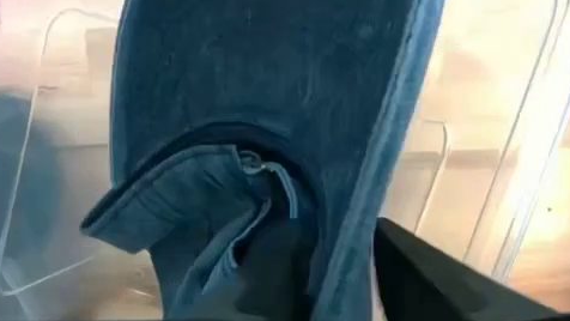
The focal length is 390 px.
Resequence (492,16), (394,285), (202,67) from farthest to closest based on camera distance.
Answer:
1. (492,16)
2. (202,67)
3. (394,285)

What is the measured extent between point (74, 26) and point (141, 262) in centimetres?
16.4

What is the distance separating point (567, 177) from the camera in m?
0.254

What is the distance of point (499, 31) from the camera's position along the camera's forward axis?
249 mm

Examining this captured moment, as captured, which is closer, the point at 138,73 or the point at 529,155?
the point at 138,73

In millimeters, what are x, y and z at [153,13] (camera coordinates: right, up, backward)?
(-50, 56, -154)

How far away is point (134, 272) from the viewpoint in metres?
0.279

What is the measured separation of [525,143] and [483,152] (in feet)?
0.095

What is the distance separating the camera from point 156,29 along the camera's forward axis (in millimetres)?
155

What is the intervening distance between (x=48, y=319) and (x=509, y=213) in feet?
1.105

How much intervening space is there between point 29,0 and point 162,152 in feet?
0.606

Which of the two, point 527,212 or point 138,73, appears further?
point 527,212

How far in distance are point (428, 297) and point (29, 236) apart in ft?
0.971

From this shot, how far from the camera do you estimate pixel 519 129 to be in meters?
0.254

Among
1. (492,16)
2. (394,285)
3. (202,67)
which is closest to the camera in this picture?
(394,285)

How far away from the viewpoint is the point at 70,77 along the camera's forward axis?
269 mm

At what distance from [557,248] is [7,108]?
15.28 inches

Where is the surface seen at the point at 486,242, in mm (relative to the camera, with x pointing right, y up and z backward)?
(141, -57, -262)

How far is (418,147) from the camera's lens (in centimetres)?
26.0

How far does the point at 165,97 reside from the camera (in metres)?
0.161

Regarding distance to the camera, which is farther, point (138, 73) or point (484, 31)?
point (484, 31)

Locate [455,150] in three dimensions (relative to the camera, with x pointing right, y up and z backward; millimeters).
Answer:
(116, 7, -258)

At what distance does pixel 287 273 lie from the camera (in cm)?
7.4
